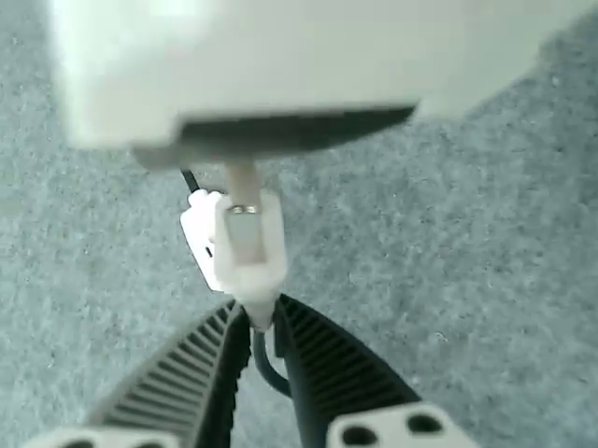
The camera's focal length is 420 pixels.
Seen from the camera, point (456, 320) lies at a depth of 17.2 centimetres.
Looking at point (79, 210) and point (401, 250), what sits nearer the lens is point (401, 250).
In camera coordinates, point (92, 379) has a depth of 21.5 centimetres.
Point (463, 392) sits 17.1 centimetres from the camera.
Point (381, 346) appears at a camera distance of 17.9 centimetres.
The depth of point (174, 175) is 20.2 centimetres.
